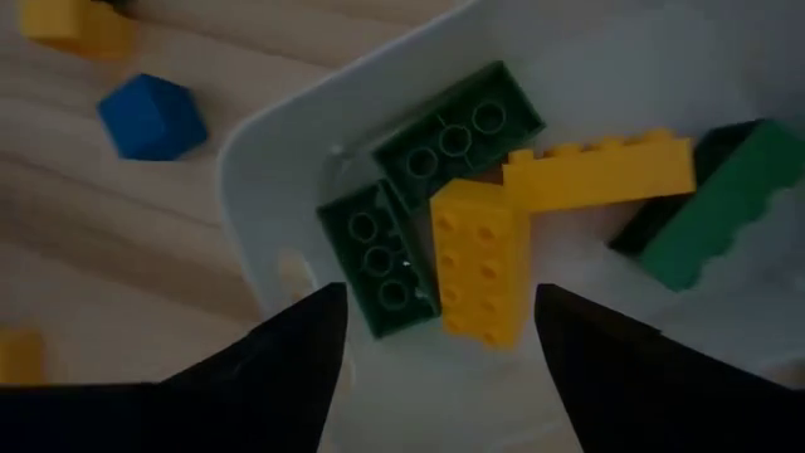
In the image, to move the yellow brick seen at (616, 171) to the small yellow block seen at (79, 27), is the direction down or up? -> Up.
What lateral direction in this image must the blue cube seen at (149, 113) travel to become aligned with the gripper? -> Right.
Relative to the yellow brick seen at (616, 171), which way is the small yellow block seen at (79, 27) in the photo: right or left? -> Left.
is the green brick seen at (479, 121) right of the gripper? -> Yes.
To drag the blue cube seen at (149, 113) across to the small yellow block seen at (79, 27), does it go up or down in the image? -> Up.
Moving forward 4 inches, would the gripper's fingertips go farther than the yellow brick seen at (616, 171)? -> Yes.
